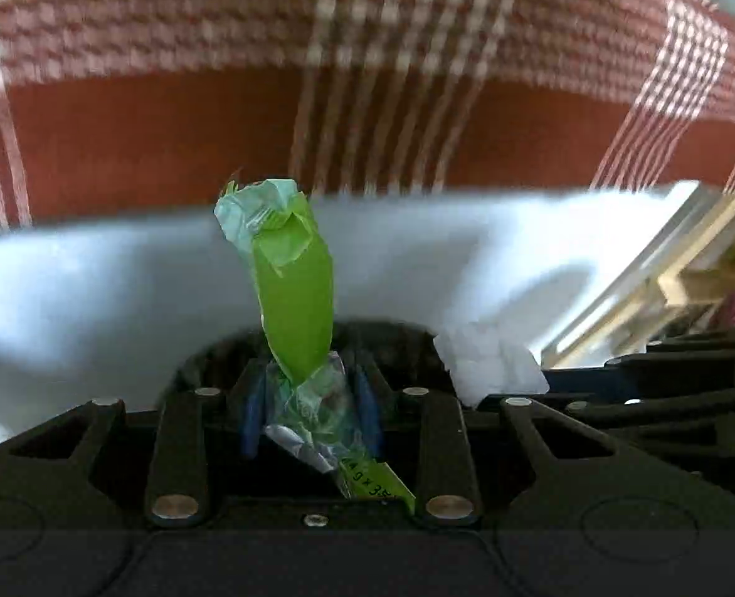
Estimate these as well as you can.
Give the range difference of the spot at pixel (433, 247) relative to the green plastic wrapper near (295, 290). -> The range offset of the spot at pixel (433, 247) beyond the green plastic wrapper near (295, 290) is 257 mm.
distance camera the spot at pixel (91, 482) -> The camera's distance to the spot at pixel (91, 482) comes out to 60 mm.
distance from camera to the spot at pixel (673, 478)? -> The range from the camera to the spot at pixel (673, 478) is 62 mm.
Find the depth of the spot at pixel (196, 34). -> The spot at pixel (196, 34) lies at roughly 141 mm from the camera.
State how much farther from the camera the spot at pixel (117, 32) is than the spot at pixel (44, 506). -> The spot at pixel (117, 32) is farther from the camera than the spot at pixel (44, 506) by 76 mm.
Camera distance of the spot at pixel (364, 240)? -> Measured from the camera, the spot at pixel (364, 240) is 355 mm away.
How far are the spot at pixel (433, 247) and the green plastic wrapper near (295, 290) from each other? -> The estimated distance from the green plastic wrapper near (295, 290) to the spot at pixel (433, 247) is 271 mm.
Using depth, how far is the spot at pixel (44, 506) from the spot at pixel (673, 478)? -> The actual distance between the spot at pixel (44, 506) and the spot at pixel (673, 478) is close to 98 mm.
